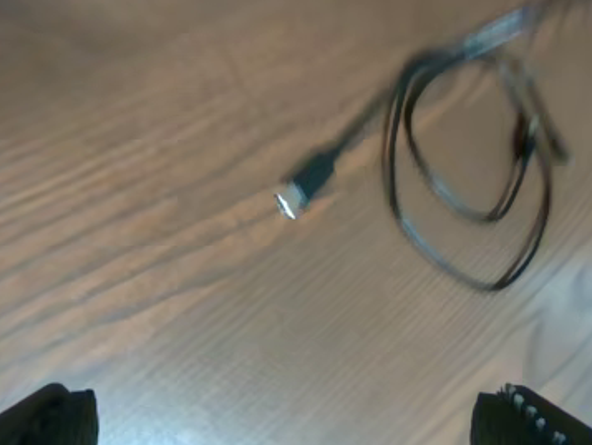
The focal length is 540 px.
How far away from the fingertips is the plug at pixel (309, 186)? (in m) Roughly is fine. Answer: roughly 0.25 m
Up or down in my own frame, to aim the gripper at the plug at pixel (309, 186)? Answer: down
